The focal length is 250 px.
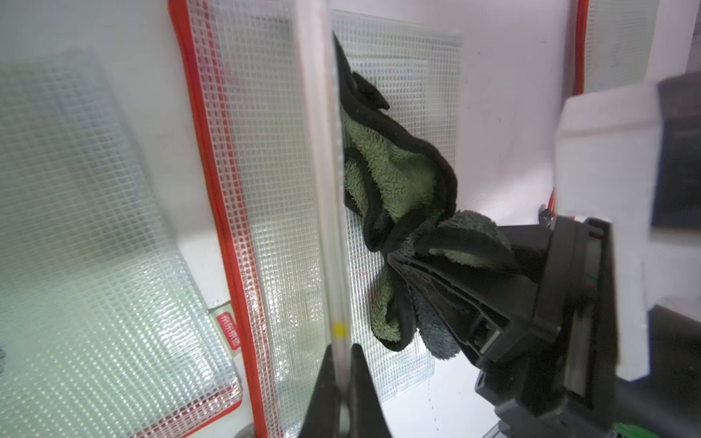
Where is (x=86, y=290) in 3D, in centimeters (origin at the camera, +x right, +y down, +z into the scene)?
(-11.6, 3.0, 10.7)

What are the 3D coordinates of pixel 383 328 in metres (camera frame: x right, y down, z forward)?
(0.024, 0.075, 0.184)

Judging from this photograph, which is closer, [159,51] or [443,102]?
[159,51]

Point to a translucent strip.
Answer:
[321,189]

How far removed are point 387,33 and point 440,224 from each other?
0.11 m

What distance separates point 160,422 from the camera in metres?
0.13

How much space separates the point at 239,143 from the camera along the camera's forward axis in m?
0.12

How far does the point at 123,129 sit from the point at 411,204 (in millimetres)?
144

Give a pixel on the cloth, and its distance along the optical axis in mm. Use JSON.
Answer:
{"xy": [395, 177], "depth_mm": 144}

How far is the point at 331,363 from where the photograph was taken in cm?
8.1

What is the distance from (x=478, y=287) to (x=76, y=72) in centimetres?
19.5

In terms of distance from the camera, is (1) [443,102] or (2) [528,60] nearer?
(1) [443,102]

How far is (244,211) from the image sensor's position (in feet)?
0.43

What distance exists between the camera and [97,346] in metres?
0.11

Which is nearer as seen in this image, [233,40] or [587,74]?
[233,40]

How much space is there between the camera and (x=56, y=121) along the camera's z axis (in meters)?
0.09

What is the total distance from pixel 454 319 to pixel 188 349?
14.9 cm

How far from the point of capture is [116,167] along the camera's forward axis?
0.340 ft

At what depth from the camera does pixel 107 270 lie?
0.11m
